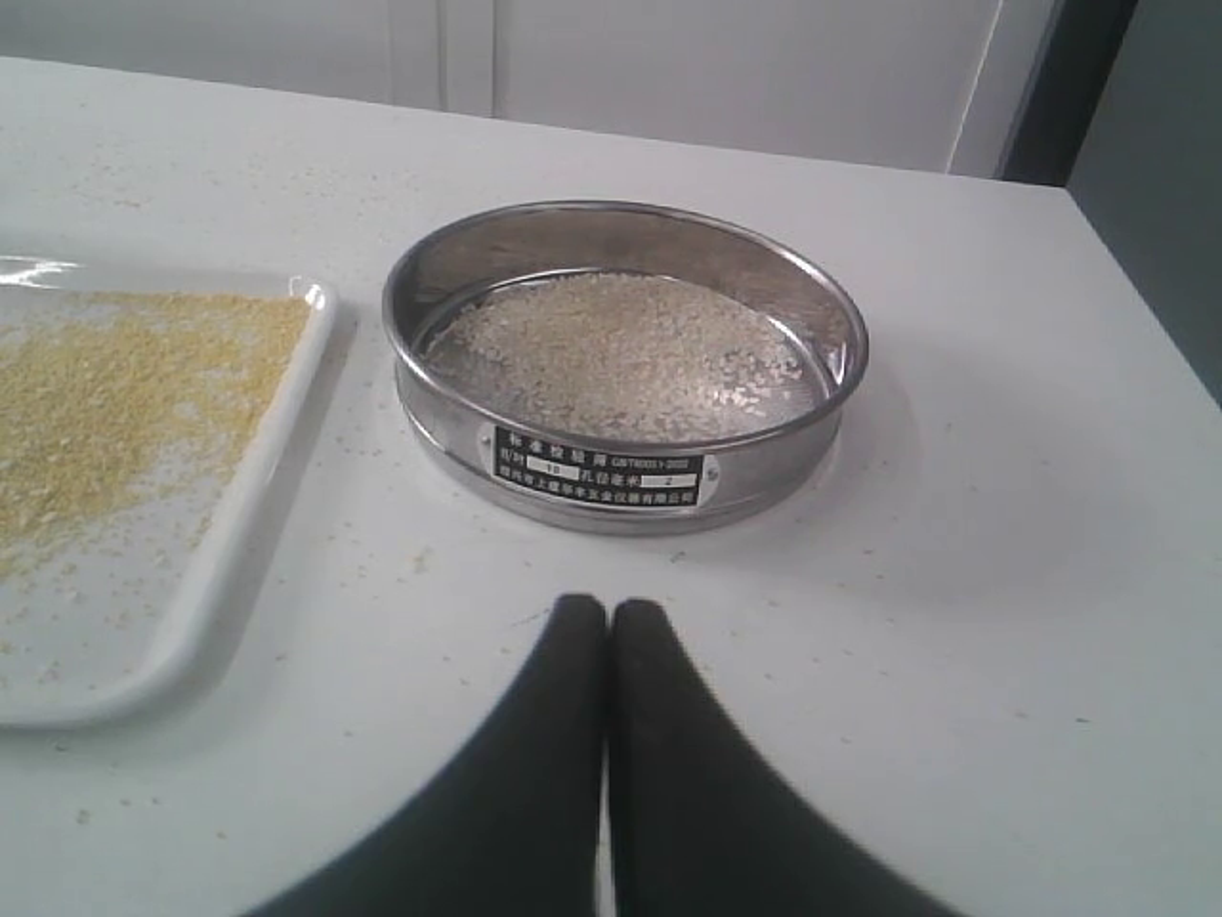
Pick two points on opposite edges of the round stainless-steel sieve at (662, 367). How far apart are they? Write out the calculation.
Real size ≈ 18.5 cm
Edges: (396, 367), (863, 367)
Apparent size = 863 − 396 = 467 px
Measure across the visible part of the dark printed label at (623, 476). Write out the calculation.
Real size ≈ 7.5 cm
Edges: (493, 458), (699, 488)
Apparent size = √((699 − 493)² + (488 − 458)²) = 208 px
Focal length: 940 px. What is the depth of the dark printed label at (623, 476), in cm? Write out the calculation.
Depth = focal length × real size / apparent size = 940 × 7.5 / 208 = 33.9 cm
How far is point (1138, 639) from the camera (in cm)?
33.3
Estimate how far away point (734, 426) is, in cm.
40.8
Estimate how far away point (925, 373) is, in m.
0.459
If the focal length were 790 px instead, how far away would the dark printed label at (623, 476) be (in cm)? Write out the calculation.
Depth = focal length × real size / apparent size = 790 × 7.5 / 208 = 28.5 cm
